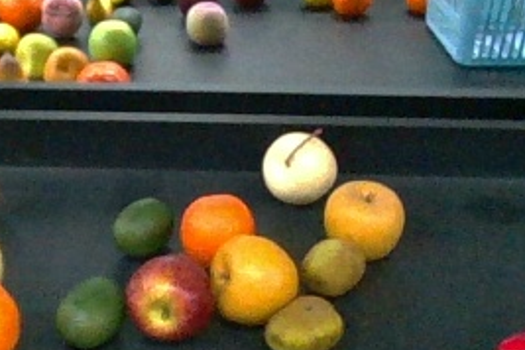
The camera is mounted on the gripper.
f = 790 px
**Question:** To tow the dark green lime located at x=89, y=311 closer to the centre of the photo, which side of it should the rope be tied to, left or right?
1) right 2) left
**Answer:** 1

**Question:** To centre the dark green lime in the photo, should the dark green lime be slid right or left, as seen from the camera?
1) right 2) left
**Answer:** 1

